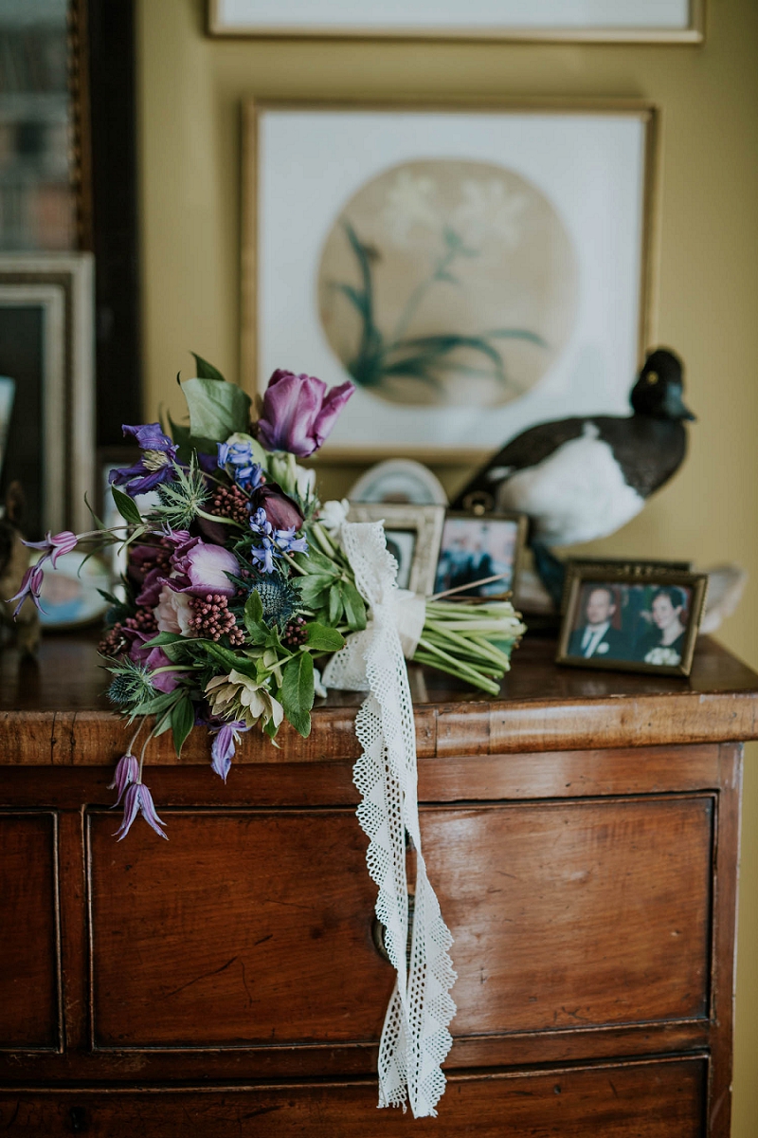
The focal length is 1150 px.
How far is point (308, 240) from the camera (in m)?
1.107
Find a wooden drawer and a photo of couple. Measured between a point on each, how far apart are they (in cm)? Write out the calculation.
Wooden drawer: pixel (313, 922), depth ~ 80.2 cm
Photo of couple: pixel (631, 624), depth ~ 88.7 cm
Gap in the image plane ~ 31.7 cm
Depth gap = 88.7 - 80.2 = 8.5 cm
Straight-line distance = sqrt(gap in the image plane**2 + depth gap**2) = sqrt(31.7**2 + 8.5**2) = 32.8 cm
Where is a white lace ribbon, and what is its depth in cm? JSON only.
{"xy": [392, 823], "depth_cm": 76.4}
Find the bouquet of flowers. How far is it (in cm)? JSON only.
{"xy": [243, 578], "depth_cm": 75.7}
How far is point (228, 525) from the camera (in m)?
0.780
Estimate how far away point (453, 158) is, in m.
1.098
